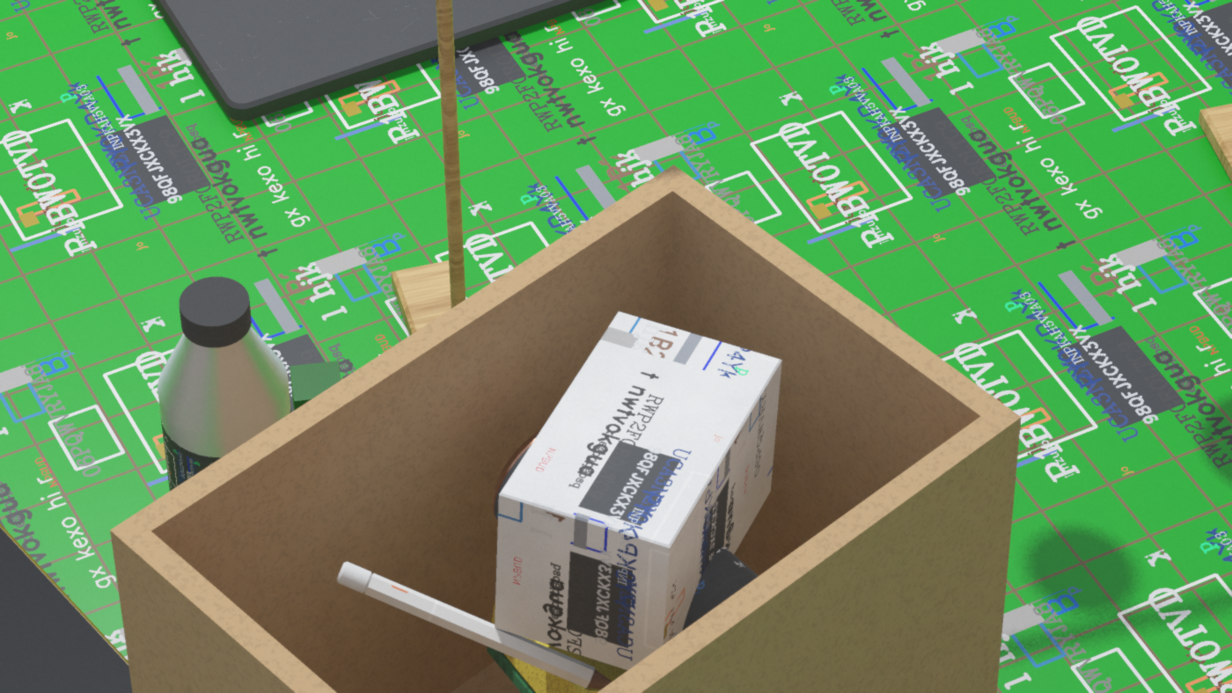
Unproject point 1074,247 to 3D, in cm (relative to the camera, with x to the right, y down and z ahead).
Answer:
(22.2, -4.8, 206.9)

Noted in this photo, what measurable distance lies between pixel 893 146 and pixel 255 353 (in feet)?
1.40

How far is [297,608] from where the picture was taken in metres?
1.75

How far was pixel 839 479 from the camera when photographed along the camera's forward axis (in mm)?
1797

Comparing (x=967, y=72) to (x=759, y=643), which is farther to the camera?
(x=967, y=72)

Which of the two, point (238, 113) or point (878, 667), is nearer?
point (878, 667)

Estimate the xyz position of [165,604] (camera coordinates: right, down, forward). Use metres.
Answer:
(-0.174, 0.100, 1.645)

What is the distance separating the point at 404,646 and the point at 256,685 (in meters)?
0.21

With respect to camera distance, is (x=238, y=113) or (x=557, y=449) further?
(x=238, y=113)

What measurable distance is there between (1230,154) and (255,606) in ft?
2.01

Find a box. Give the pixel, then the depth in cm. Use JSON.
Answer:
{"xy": [634, 491], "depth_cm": 165.7}

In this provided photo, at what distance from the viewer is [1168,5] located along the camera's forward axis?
7.191 ft

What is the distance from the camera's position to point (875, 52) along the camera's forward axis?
7.114 ft

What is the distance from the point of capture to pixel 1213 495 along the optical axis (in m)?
1.96

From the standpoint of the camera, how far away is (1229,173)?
2.10 meters

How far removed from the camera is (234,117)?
213.3 cm

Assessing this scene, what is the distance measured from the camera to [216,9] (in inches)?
85.71

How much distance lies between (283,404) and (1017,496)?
34.9 cm
